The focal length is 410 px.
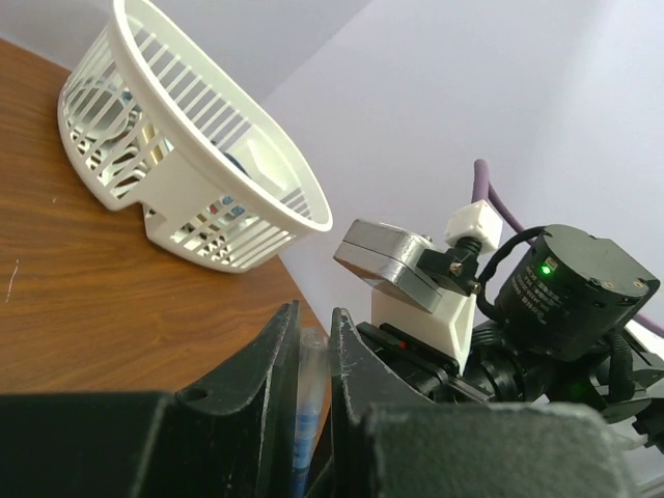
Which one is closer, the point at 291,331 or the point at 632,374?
the point at 291,331

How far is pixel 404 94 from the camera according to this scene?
81.4 centimetres

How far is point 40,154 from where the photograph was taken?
44.2 centimetres

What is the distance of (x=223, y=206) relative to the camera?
1.739 feet

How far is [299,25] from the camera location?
2.582 ft

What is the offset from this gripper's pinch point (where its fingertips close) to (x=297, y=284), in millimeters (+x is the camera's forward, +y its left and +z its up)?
(738, 82, -46)

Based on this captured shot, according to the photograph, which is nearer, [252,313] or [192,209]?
[192,209]

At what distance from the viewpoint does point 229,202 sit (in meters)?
0.49

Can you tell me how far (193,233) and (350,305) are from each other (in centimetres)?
42.1

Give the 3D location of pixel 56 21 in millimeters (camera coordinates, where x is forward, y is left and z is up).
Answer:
(542, 382, 313)

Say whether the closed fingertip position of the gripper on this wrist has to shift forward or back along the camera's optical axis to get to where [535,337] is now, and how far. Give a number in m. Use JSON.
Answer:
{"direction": "forward", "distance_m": 0.064}

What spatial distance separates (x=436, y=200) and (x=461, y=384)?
64.4 centimetres

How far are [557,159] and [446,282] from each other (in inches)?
26.15

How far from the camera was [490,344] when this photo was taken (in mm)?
231

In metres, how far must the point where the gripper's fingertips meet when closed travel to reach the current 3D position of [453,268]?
0.06

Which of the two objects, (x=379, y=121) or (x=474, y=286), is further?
(x=379, y=121)

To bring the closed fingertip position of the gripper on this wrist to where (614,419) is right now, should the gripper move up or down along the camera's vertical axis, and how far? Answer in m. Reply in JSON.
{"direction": "down", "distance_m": 0.084}

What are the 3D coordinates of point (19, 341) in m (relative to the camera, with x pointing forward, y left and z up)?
(0.305, 0.244, -0.068)

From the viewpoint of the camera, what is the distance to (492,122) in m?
0.75

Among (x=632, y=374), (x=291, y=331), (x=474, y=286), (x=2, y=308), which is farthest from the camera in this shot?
(x=2, y=308)

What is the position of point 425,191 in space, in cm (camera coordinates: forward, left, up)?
(79.4, -17.1, 12.0)

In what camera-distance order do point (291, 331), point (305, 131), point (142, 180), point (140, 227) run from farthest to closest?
1. point (305, 131)
2. point (140, 227)
3. point (142, 180)
4. point (291, 331)

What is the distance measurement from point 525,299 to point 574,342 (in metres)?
0.03

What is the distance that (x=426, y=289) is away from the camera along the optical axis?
0.576 ft

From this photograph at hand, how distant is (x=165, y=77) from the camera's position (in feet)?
2.11

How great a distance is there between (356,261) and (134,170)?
409mm

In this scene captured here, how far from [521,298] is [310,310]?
0.61m
